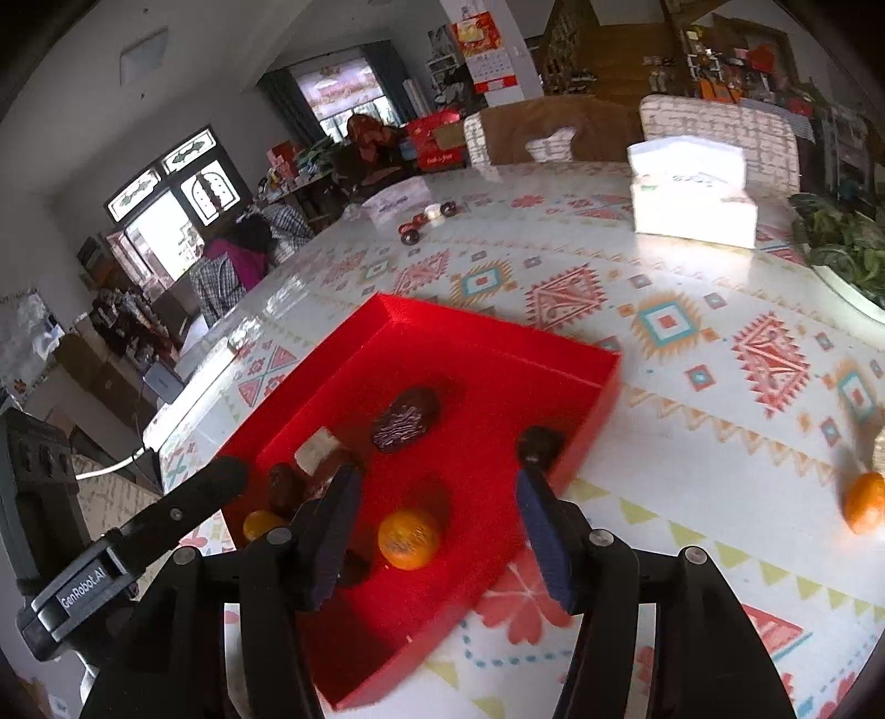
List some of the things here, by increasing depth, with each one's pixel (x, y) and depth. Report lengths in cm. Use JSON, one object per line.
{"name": "orange fruit", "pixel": [409, 539], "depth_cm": 14.9}
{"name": "dark round fruit", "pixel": [539, 447], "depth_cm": 16.8}
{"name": "orange fruit", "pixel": [259, 522], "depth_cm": 18.3}
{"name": "dark round fruit", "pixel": [286, 488], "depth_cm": 20.6}
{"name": "red box", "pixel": [493, 379], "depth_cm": 23.1}
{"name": "patterned chair", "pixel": [566, 128], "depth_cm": 60.9}
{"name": "red box", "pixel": [430, 156], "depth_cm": 231.6}

